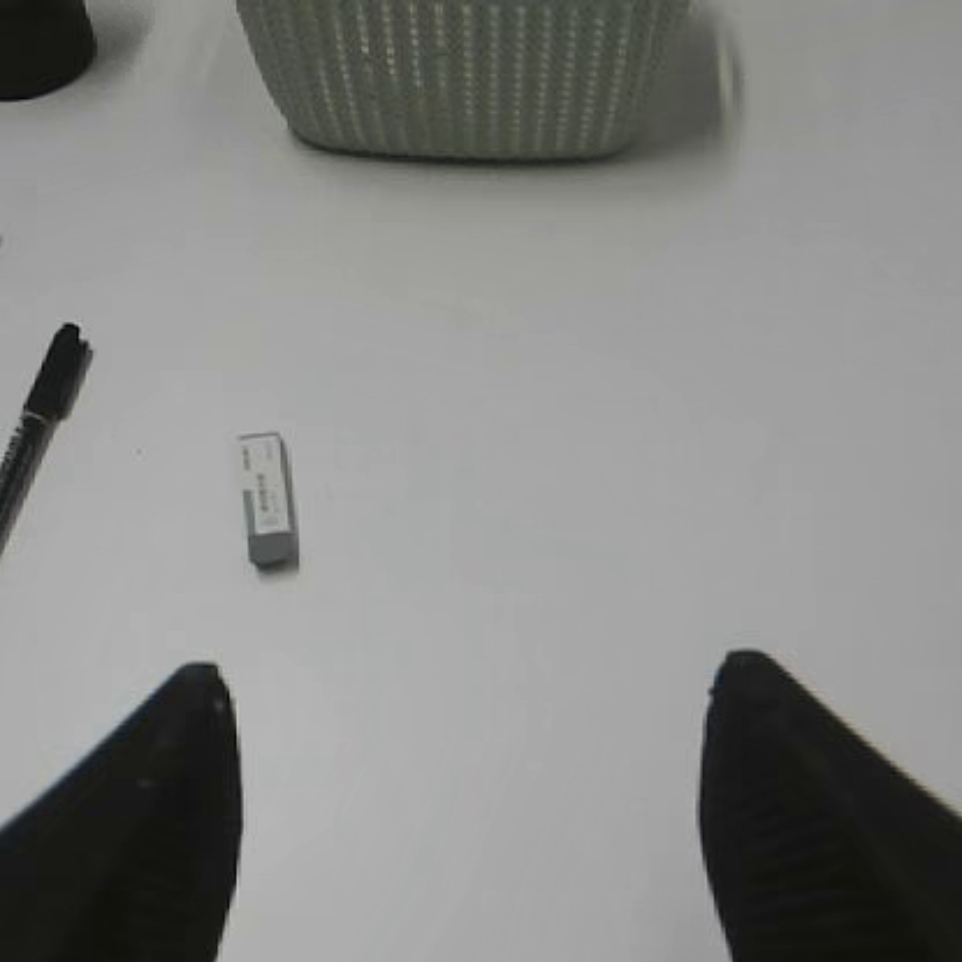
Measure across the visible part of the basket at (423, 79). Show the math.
Physical size: about 17.0 cm
Edges: (265, 79), (654, 79)
Size in pixels = 654 - 265 = 389 px
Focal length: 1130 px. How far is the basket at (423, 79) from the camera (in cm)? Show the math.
Distance = focal length * physical size / size in pixels = 1130 * 17.0 / 389 = 49.4 cm
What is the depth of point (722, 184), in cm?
52.4
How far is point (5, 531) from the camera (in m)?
0.414
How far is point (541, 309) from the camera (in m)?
0.479
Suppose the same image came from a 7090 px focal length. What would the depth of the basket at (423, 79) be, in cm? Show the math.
Distance = focal length * physical size / size in pixels = 7090 * 17.0 / 389 = 309.8 cm
